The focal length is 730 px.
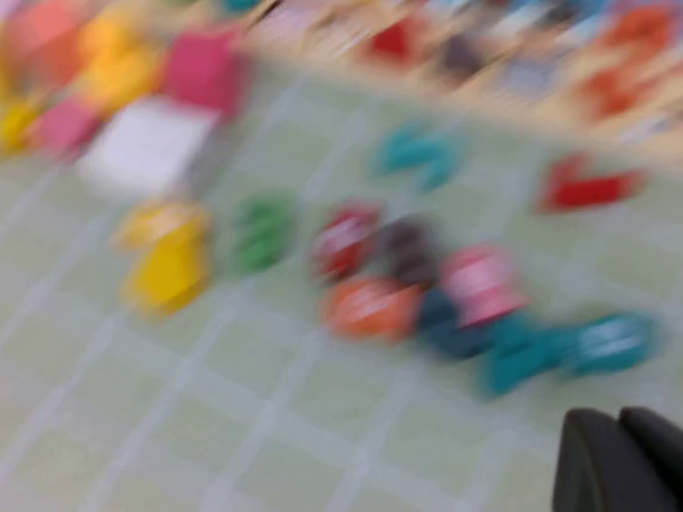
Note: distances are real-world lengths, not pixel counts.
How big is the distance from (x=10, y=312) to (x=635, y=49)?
1.243ft

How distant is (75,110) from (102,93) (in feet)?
0.064

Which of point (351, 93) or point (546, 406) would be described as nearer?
point (546, 406)

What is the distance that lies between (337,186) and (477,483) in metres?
0.170

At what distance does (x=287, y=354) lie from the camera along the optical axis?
1.128ft

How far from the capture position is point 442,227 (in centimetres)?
38.0

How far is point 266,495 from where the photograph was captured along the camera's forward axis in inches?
12.15

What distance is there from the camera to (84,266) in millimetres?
374

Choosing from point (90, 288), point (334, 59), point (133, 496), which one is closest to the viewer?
point (133, 496)

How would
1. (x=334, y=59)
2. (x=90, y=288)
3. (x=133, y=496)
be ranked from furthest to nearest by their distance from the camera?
(x=334, y=59), (x=90, y=288), (x=133, y=496)

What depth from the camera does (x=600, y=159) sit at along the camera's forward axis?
0.399 meters

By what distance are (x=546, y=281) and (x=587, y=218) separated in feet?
0.145

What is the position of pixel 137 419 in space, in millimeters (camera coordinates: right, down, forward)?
(-92, 74, 328)

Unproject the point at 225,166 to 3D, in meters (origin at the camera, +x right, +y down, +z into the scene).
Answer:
(-0.064, -0.049, 0.400)

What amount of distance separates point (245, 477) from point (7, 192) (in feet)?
0.691

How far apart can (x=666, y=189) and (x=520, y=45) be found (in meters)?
0.126

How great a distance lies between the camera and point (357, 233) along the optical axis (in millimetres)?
366

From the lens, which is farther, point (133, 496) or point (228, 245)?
point (228, 245)

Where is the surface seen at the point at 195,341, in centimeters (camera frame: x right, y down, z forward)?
(-7.0, 4.1, 34.8)

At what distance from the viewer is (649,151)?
40.0 cm

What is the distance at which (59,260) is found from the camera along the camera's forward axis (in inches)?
14.87

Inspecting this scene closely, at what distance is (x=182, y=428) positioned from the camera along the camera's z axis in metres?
0.325

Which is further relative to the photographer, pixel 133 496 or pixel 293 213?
pixel 293 213
